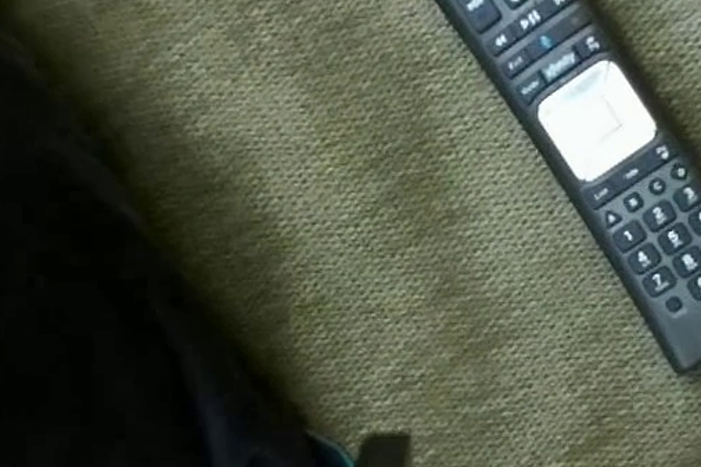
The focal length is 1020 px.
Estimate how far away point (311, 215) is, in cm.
40.4
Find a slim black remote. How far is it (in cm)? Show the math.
Location: (596, 124)
Edge pixels: (546, 156), (647, 91)
Apparent span = √((647 − 546)² + (156 − 91)²) = 120 px
Actual span ≈ 4.3 cm
Distance = focal length × actual span / apparent span = 1020 × 4.3 / 120 = 36.5 cm
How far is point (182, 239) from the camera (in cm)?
41.4
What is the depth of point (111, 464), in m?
0.33
